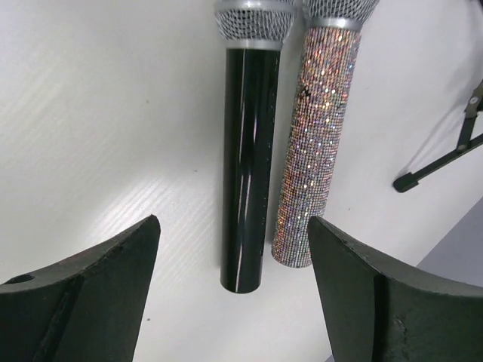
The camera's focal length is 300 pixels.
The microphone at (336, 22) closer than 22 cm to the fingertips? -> yes
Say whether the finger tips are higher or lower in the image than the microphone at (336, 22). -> lower
